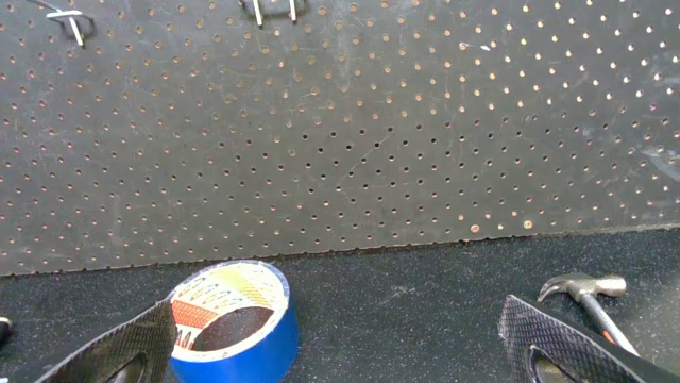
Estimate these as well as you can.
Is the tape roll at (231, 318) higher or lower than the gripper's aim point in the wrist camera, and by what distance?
down by 15.5 cm
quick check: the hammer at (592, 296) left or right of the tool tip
right
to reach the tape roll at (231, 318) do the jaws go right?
no
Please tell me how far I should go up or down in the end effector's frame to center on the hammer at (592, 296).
down by 11.8 cm
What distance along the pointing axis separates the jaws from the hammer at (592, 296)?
12.5 cm
